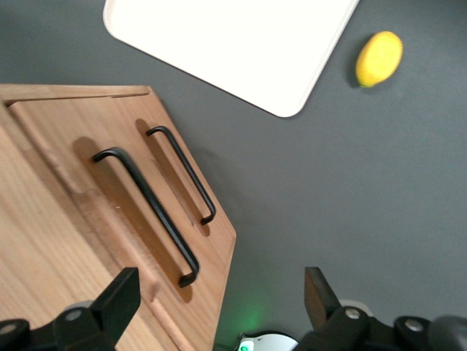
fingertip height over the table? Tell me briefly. To bring its tips level with the table, the hand must descend 39.7 cm.
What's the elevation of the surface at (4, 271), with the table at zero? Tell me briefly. Relative to the table, the height of the surface at (4, 271) is 33.7 cm.
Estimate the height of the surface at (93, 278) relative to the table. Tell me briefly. The surface at (93, 278) is 33.6 cm above the table.
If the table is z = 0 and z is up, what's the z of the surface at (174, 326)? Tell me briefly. Relative to the table, the height of the surface at (174, 326) is 32.0 cm.
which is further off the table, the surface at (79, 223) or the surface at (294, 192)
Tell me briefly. Of the surface at (79, 223) and the surface at (294, 192), the surface at (79, 223) is higher.
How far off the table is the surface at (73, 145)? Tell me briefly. The surface at (73, 145) is 28.7 cm above the table.
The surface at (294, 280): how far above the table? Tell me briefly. Measured up from the table, the surface at (294, 280) is at 0.0 cm.
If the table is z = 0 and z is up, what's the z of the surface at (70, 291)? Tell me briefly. The surface at (70, 291) is 33.7 cm above the table.
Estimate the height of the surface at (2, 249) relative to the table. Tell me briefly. The surface at (2, 249) is 33.8 cm above the table.
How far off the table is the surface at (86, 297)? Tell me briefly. Measured up from the table, the surface at (86, 297) is at 33.7 cm.
